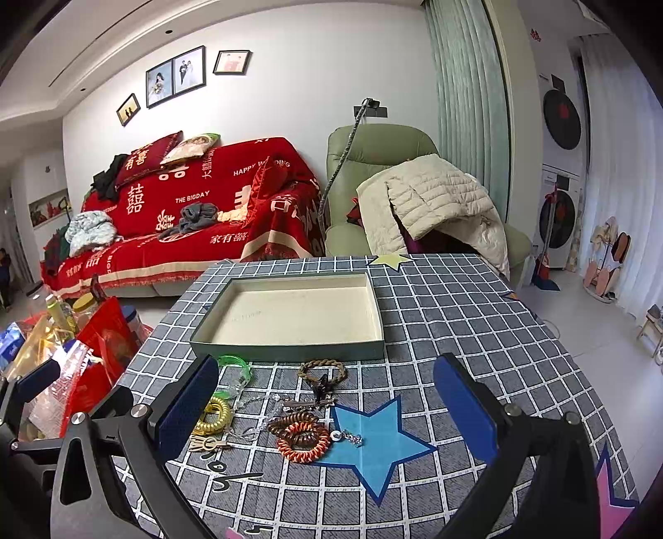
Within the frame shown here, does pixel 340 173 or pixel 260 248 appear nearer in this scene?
pixel 260 248

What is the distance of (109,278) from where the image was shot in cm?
128.4

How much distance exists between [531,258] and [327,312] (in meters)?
1.722

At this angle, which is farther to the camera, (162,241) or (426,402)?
(162,241)

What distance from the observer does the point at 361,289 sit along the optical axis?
1.703 feet

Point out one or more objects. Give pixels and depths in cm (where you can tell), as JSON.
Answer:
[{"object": "green recliner", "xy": [372, 166], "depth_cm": 136.9}, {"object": "checked tablecloth", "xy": [456, 315], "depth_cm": 41.1}, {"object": "brown braided bracelet", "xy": [323, 369]}, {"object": "orange-and-brown coiled hair tie", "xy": [300, 441]}]

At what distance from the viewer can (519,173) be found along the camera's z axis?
1029 mm

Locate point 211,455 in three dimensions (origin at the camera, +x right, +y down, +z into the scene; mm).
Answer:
(-127, 195, 219)

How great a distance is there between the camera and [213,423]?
0.805ft

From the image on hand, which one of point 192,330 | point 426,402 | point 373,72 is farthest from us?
point 373,72

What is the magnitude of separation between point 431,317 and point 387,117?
182.4 cm

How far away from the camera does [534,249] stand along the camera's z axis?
1.393m

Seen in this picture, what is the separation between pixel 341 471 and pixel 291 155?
181.2 centimetres

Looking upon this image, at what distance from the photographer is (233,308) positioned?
482mm

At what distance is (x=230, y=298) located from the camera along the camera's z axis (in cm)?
51.0

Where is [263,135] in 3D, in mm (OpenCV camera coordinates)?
(-481, -1161, 1727)

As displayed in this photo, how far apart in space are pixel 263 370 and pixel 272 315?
0.132 metres

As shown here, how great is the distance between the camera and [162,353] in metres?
0.371
